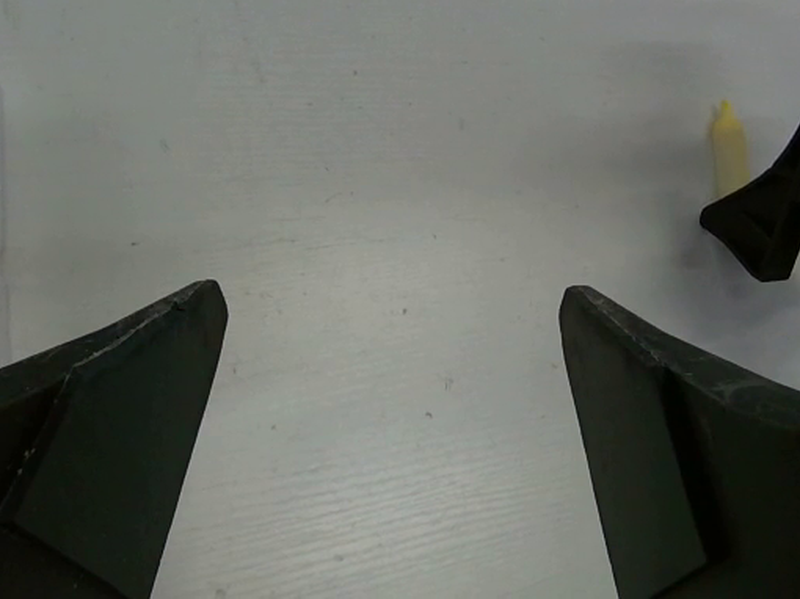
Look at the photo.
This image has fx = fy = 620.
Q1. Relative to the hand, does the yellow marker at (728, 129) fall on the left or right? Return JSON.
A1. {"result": "right"}

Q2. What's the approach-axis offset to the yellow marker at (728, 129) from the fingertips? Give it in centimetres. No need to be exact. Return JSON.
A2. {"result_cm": 26}

